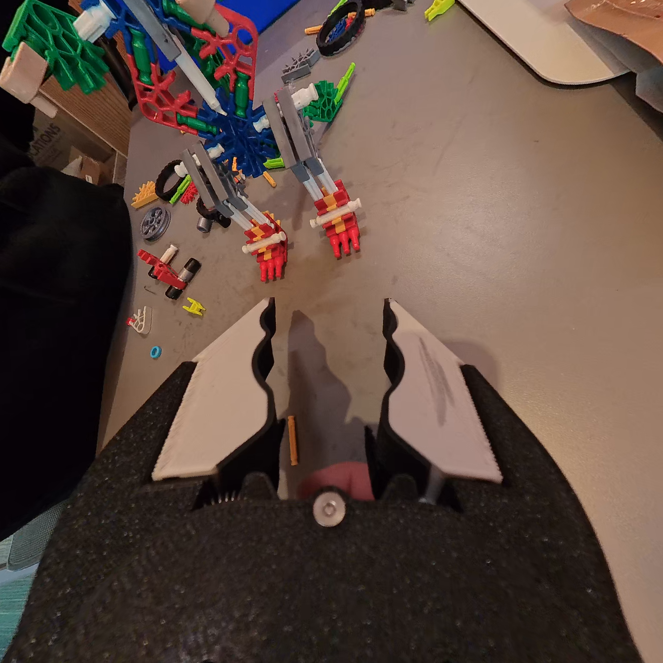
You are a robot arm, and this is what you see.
<question>Less than 85 millimetres between the lens and the built model at (233, 136)? Answer yes or no.</question>
<answer>no</answer>
<question>For this image, is the spot at (8, 368) less than 110 millimetres away from the camera? Answer yes or no.</question>
<answer>no</answer>
<question>Guess how far the grey table at (502, 233) is from the lens. Give it in mm. Just the number.</question>
<answer>140</answer>
<question>How distant is the grey table at (502, 233) from the built model at (233, 136), in mm? Just the number.</question>
<answer>140</answer>
<question>What's the z-distance of the spot at (642, 449) from the camera, in mm? Just the number.</question>
<answer>100</answer>
<question>Of the spot at (540, 222) and the spot at (370, 87), which has the smaller depth?</question>
<answer>spot at (540, 222)</answer>
